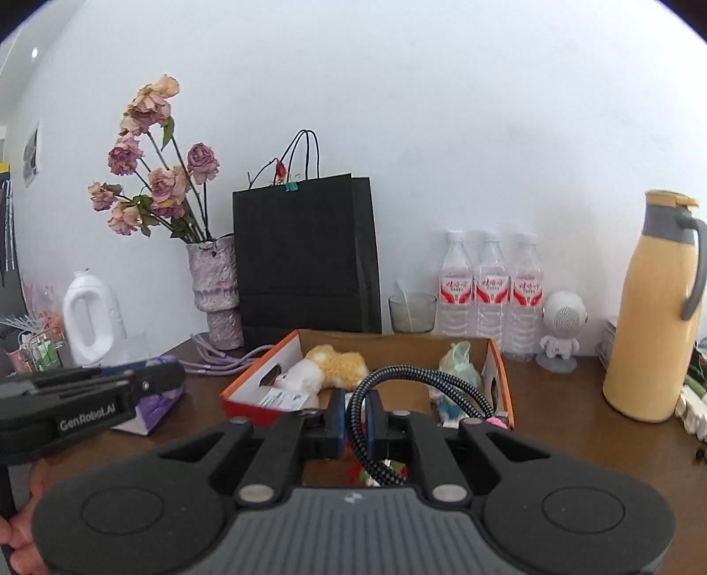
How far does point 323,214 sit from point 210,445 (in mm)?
470

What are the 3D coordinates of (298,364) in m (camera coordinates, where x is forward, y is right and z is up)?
(0.478, -0.083, -0.067)

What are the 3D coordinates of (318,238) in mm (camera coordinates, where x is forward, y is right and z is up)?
(518, -58, 129)

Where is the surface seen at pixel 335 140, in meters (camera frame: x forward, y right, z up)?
(0.558, -0.038, 0.337)

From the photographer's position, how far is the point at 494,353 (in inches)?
16.93

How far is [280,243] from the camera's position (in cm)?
54.9

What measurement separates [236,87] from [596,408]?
0.92 meters

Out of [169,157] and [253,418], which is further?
[169,157]

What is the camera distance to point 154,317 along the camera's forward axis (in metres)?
0.89

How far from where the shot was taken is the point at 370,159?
55.1 centimetres

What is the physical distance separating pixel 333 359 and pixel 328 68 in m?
0.55

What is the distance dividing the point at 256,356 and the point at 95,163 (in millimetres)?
995

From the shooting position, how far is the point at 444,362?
0.46 m

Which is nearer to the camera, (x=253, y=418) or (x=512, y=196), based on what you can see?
(x=253, y=418)

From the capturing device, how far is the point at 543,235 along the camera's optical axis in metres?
0.49

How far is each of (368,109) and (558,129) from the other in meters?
0.35

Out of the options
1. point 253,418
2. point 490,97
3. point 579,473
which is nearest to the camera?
point 579,473

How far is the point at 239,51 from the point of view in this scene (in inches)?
21.32

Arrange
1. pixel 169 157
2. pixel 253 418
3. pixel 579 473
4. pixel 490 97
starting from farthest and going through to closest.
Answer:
pixel 169 157 > pixel 490 97 > pixel 253 418 > pixel 579 473

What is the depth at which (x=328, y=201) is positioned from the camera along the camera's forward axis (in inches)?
19.43

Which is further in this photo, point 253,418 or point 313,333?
point 313,333

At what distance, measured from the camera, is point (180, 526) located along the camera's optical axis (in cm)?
4.2

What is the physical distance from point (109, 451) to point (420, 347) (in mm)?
502
